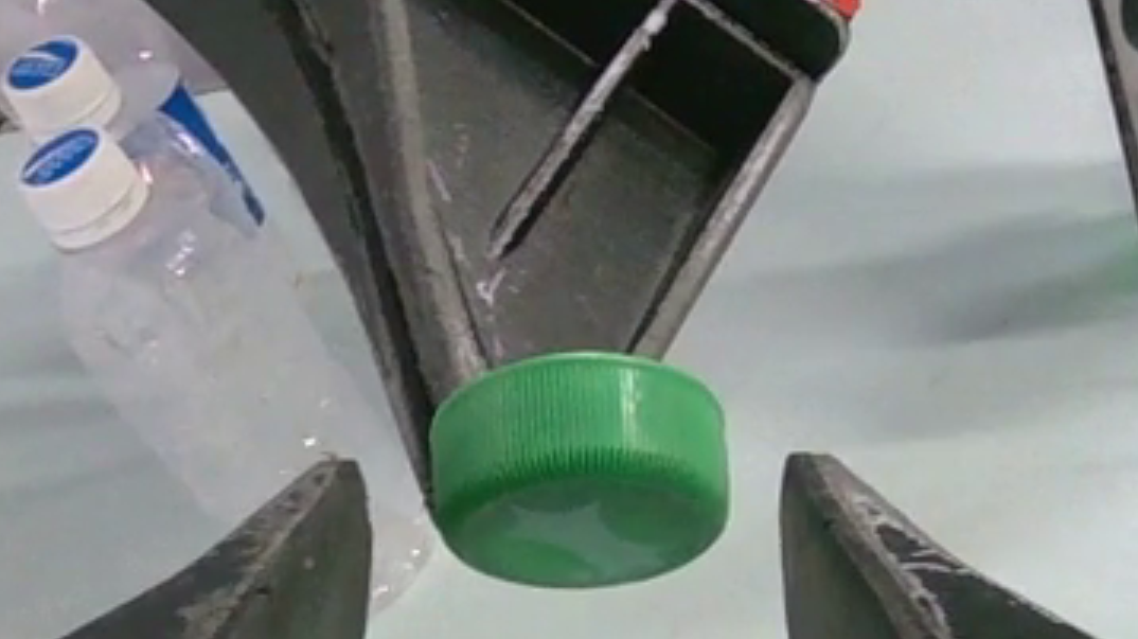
> Would 'it's to the right of the white cap at (81,179)' be a correct hint for locating the green cap at (576,443) in this photo?
Yes.
> If the white cap at (81,179) gets towed away from the middle of the image, which side goes last, right or left?
Right.
> Comparing closeness to the camera, which of these claims is accurate: the green cap at (576,443) is nearer or the white cap at (81,179) is nearer?
The green cap is nearer.
> If you convert top-origin pixel y to y-up coordinates using y' = height - y, which has the larger y', the green cap at (576,443) or the white cap at (81,179)?
The white cap.
